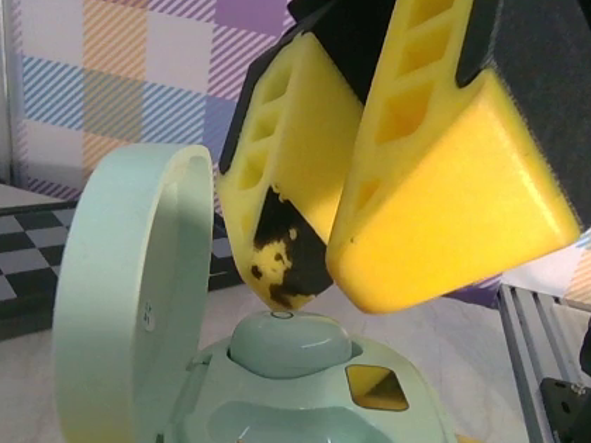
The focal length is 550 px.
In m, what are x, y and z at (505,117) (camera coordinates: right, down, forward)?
(0.030, -0.015, 0.079)

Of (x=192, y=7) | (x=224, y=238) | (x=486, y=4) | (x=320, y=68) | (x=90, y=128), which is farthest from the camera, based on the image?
(x=90, y=128)

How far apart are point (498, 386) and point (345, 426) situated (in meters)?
0.512

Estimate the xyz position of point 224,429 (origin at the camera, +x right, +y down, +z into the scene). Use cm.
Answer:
(-0.9, 2.8, 7.2)

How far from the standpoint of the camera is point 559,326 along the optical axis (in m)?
0.659

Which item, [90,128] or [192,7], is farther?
[90,128]

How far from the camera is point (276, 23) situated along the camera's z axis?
2.280ft

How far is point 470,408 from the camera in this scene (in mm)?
491

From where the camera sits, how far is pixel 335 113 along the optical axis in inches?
5.18

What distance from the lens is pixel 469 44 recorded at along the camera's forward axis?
8.3 centimetres

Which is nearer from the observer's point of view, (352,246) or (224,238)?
(352,246)

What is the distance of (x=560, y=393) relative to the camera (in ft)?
1.714

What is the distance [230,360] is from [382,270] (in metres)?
0.028

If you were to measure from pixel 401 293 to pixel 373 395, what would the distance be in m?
0.018

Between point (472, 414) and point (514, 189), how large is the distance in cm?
45.5

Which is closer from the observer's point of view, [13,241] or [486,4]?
[486,4]

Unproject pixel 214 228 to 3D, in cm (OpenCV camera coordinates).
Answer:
(-9.5, 0.9, 65.4)

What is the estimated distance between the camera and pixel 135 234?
0.054m

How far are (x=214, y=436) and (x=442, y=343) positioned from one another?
55.0 cm

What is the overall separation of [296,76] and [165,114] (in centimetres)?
67.2

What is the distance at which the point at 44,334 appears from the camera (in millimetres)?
487

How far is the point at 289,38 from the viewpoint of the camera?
5.50 inches

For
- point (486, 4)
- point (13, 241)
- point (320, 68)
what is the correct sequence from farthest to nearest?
point (13, 241) → point (320, 68) → point (486, 4)
